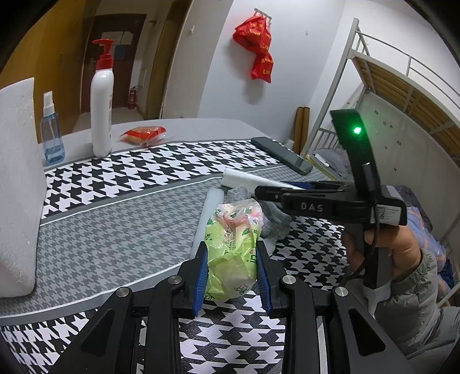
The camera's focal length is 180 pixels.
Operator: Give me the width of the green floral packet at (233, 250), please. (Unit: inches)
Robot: ~1.2 inches
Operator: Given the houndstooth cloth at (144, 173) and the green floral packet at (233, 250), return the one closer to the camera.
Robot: The green floral packet
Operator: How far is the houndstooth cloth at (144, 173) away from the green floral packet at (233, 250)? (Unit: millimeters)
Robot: ~196 millimeters
